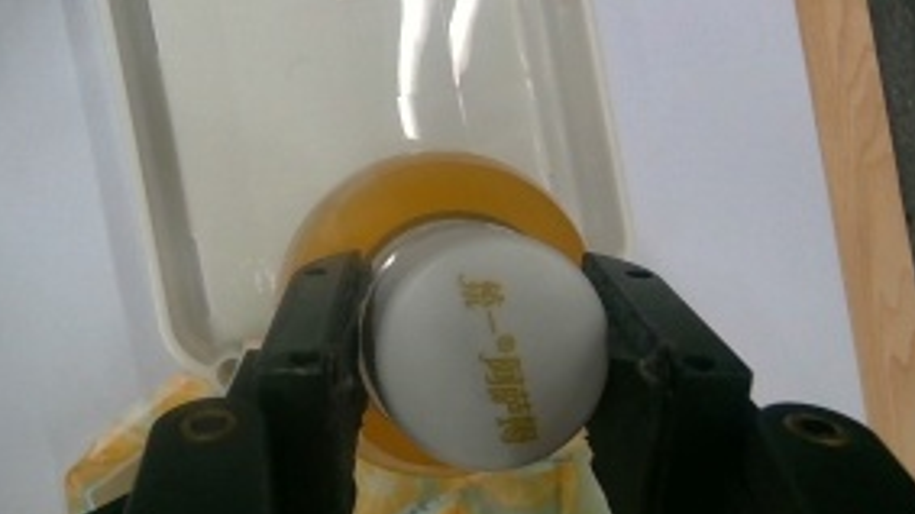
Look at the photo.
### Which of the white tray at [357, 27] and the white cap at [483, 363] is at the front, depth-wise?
I'd say the white cap.

